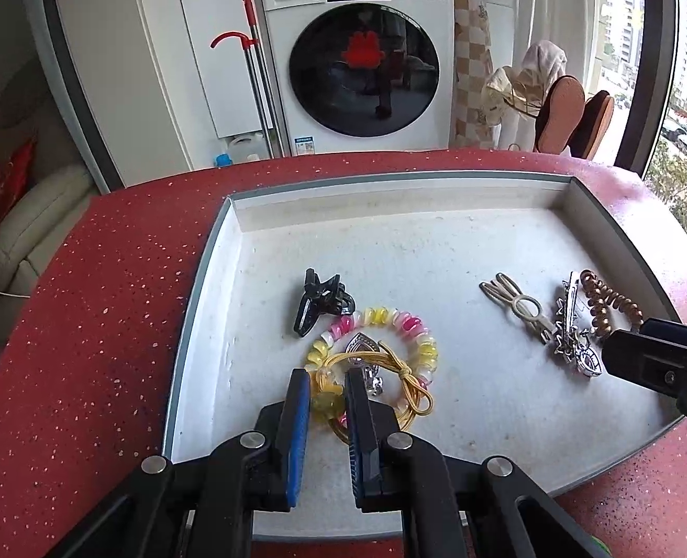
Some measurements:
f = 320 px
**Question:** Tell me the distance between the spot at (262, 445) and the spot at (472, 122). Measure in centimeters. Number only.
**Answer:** 130.3

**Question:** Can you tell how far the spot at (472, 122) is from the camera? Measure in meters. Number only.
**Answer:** 1.074

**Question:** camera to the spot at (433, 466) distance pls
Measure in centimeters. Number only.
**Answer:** 6.6

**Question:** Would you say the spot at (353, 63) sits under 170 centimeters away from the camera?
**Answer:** Yes.

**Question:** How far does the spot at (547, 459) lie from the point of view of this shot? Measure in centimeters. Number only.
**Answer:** 11.5

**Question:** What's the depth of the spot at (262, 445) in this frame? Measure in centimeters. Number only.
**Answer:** 7.3

